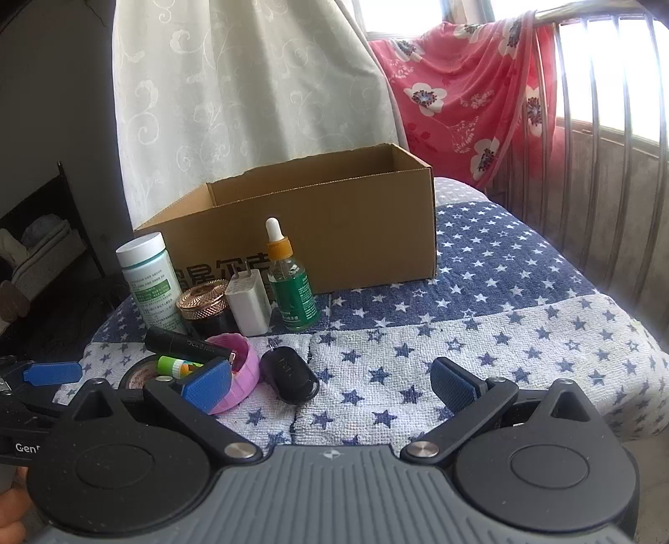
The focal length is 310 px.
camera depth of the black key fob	8.0 inches
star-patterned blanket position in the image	(480, 356)
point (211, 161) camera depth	27.4 inches
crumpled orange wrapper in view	No
